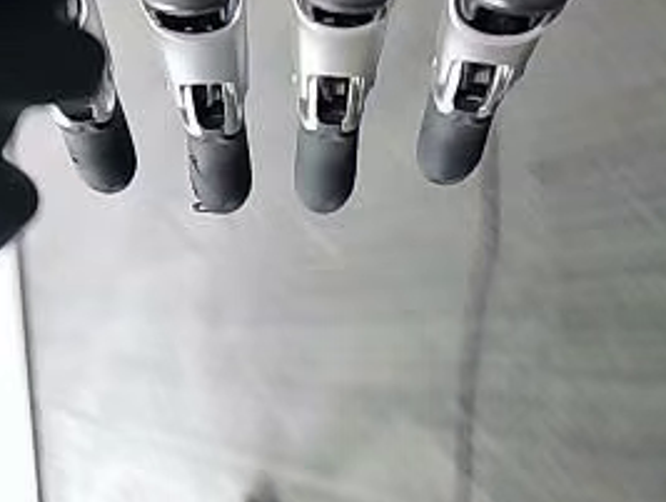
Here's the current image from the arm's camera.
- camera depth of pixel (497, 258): 37.4 in
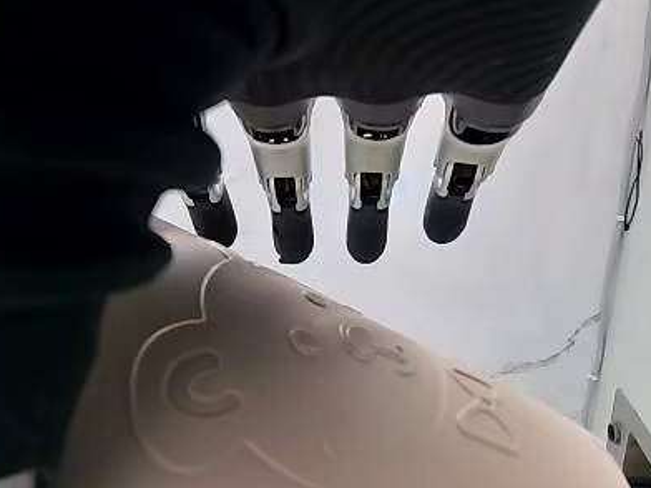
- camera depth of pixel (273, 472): 3.2 in
